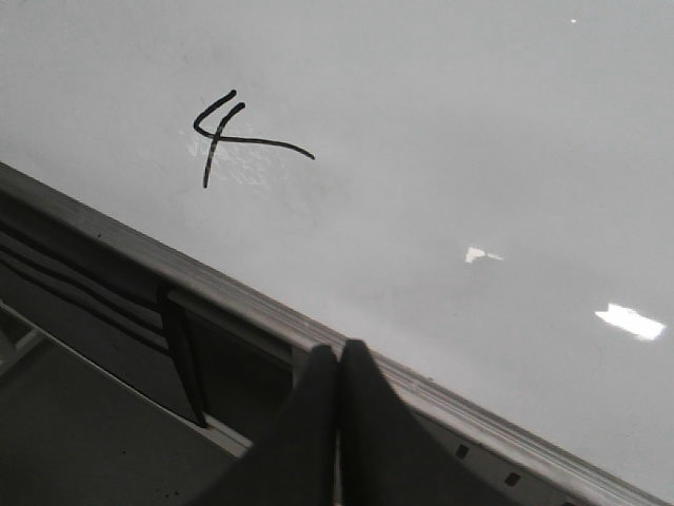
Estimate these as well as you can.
* **camera-nearest of the spot at (530, 303) and the spot at (18, 465):** the spot at (530, 303)
* **d(the spot at (18, 465), the spot at (425, 231)):** 44 inches
* **the spot at (133, 489) distance to camera:** 40 inches
* **camera depth of the spot at (430, 374):** 11 inches
* **the spot at (24, 372) distance from viewpoint:** 47 inches
